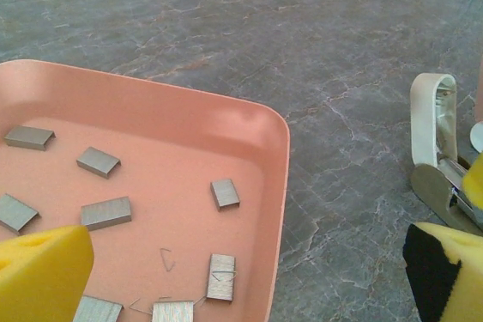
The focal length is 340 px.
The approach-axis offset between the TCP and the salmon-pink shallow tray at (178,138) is 122mm.
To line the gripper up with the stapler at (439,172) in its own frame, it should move 115mm to the right and 43mm down.
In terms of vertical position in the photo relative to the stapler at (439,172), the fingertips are further down.
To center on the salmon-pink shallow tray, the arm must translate left.
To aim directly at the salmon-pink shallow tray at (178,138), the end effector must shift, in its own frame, down.
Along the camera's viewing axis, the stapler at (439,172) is 197mm out.
